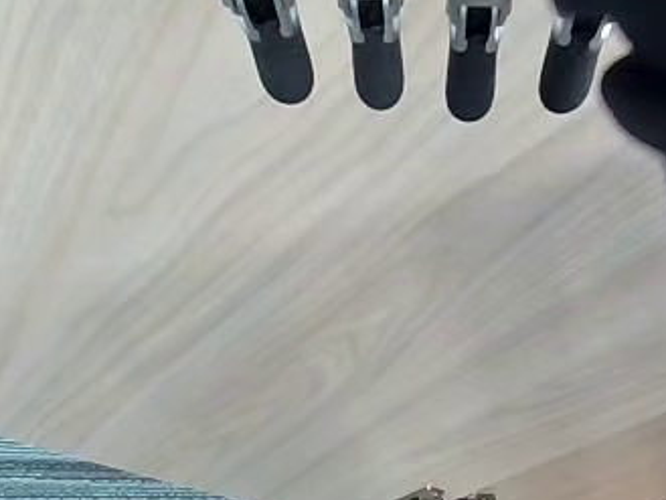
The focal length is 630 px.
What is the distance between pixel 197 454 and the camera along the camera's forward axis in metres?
0.482

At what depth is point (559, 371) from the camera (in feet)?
1.177

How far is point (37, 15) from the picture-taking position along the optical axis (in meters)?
0.232

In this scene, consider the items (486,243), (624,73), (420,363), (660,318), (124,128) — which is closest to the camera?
(624,73)

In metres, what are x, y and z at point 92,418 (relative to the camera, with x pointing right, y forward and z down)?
(-0.161, 0.451, 0.113)

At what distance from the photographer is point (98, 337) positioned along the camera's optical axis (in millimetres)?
376

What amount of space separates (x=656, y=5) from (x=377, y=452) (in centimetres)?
44.3

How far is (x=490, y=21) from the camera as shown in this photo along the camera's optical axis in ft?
0.480

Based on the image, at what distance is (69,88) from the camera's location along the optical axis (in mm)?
252

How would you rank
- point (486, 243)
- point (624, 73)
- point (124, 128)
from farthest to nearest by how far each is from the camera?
1. point (486, 243)
2. point (124, 128)
3. point (624, 73)

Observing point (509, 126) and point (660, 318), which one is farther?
point (660, 318)

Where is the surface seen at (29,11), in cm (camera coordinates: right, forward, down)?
(-10.4, 23.1, -8.3)

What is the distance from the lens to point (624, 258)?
286mm

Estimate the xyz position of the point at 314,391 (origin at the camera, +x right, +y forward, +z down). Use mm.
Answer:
(-11, 401, 89)

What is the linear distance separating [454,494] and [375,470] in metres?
0.076

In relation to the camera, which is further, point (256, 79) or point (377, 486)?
point (377, 486)

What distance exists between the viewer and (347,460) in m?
0.474

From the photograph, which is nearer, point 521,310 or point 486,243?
point 486,243

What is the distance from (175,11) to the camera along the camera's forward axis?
0.223 m

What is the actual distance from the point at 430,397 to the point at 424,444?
0.065m

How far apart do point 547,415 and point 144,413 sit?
0.266 metres

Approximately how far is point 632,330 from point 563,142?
0.137 metres

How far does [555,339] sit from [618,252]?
0.240 ft
